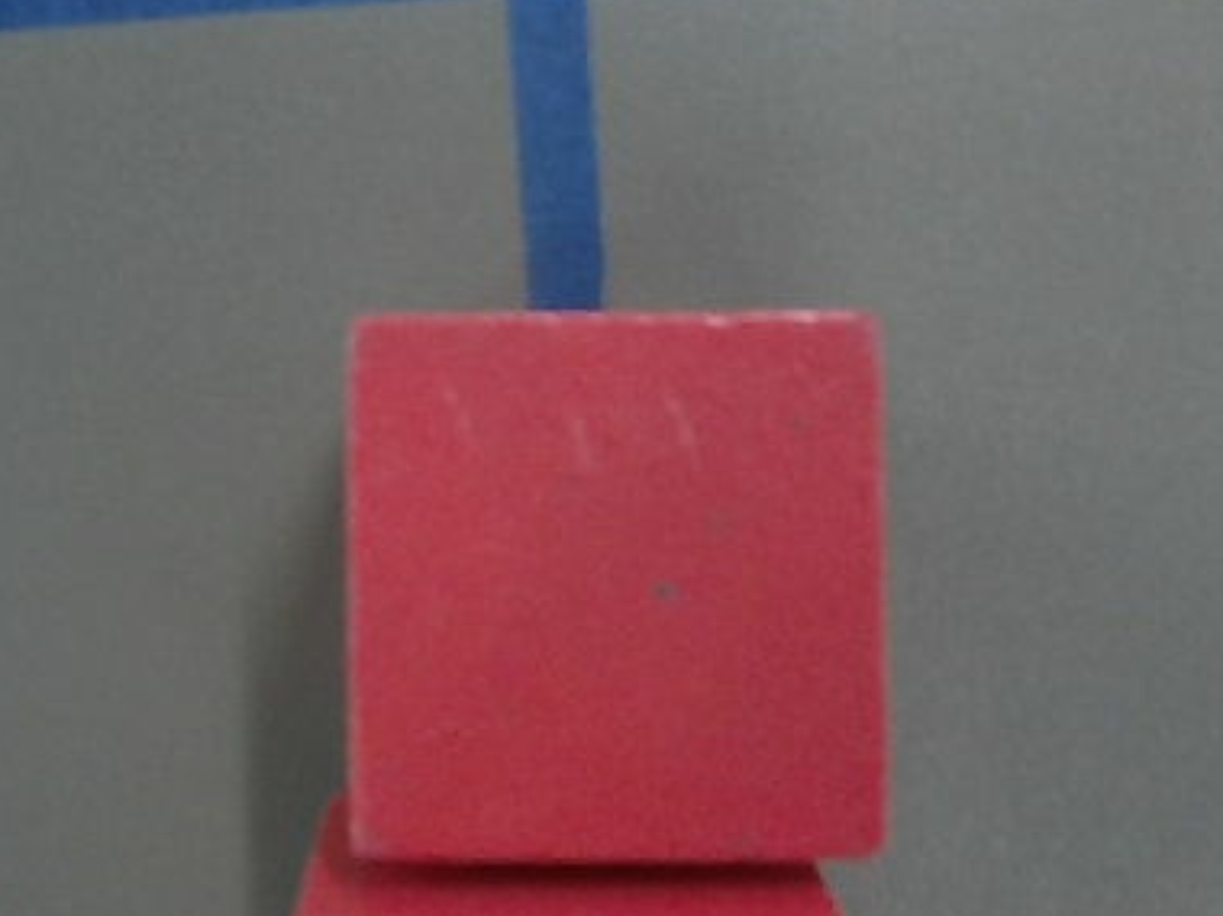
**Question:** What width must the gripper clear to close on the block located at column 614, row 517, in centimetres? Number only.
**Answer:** 4.8

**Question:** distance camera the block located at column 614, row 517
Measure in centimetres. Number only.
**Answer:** 13.5

